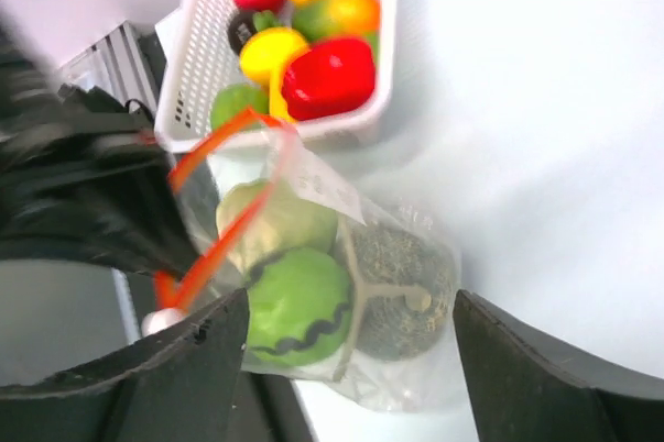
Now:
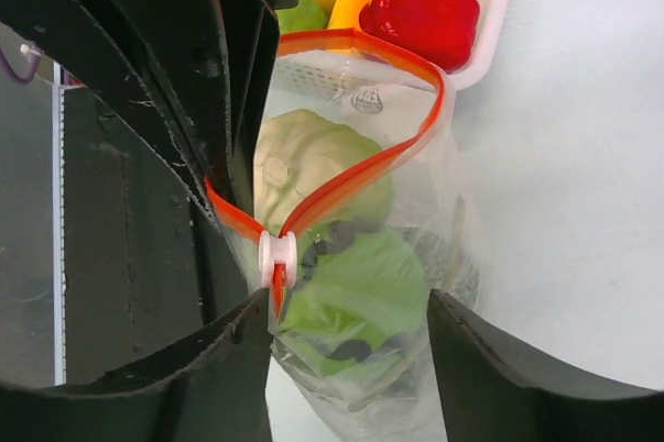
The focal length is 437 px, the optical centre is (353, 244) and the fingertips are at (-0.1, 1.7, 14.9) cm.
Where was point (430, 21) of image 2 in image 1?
[329, 77]
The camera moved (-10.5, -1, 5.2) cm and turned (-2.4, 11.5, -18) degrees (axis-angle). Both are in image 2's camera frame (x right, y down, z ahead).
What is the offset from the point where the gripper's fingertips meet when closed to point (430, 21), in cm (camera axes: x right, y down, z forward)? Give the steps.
Match in image 1: (329, 77)
Lens distortion: small
Without the rotation = (329, 77) rotated by (2.4, -11.5, 18) degrees = (298, 39)
Shift in x = 298 - 430 = -132 px
Pixels from centre = 298 - 353 = -55 px
Depth = (focal length * move right - pixels from centre * move ahead) / shift = (437 * (-10.5) - (-55) * 5.2) / (-132) = (-4588.5 - (-286)) / (-132) = -4302.5 / (-132) = 32.6 cm
Right of the camera = (x - centre x) * depth / focal length = (430 - 353) * 32.6 / 437 = 5.7 cm
Down from the camera = (y - centre y) * depth / focal length = (21 - 244) * 32.6 / 437 = -16.6 cm
From the fingertips = (right, down, depth) - fingertips = (5.7, -16.6, 32.6) - (-0.1, 1.7, 14.9) = (5.8, -18.3, 17.7) cm
Between the fingers? no
